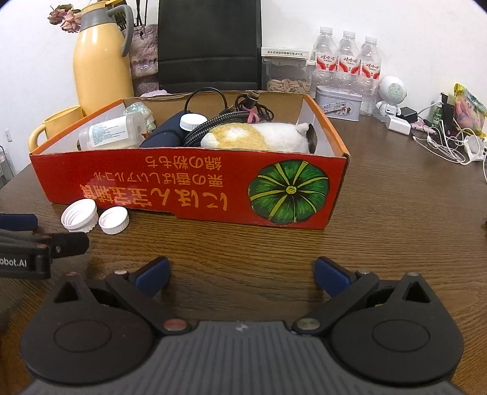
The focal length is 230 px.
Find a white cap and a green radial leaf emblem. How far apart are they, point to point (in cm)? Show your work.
White cap: at (80, 217), depth: about 17.2 cm
Green radial leaf emblem: at (288, 191), depth: about 15.9 cm
Offset across the image: about 18.5 cm
Depth offset = 17.2 - 15.9 = 1.3 cm
Distance = sqrt(offset across the image^2 + depth offset^2) = sqrt(18.5^2 + 1.3^2) = 18.5 cm
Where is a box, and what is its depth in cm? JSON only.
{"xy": [327, 96], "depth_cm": 43.1}
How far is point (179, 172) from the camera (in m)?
0.16
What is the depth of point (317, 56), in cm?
44.5
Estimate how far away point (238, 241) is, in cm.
17.5
